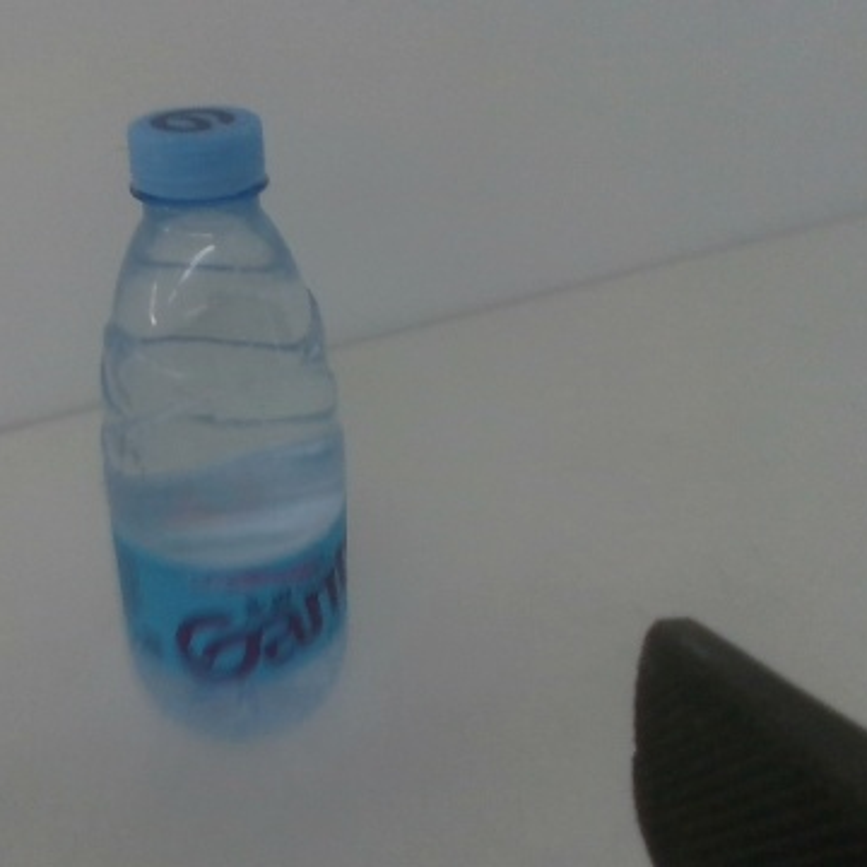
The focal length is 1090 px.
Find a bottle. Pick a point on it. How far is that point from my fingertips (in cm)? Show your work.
Where the fingertips would meet: pixel (311, 702), depth ≈ 11.9 cm
Bottle: pixel (220, 634), depth ≈ 29.9 cm
Forward = object depth - fingertip depth = 29.9 - 11.9 = 18.0 cm
Right of the fingertips ≈ -1.9 cm
Down from the fingertips ≈ 2.5 cm
Straight-line distance = √(forward² + right² + down²) = √(18.0² + (-1.9)² + 2.5²) = 18.3 cm
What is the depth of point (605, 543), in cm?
37.9
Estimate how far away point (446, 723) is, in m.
0.312
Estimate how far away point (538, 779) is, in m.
0.293
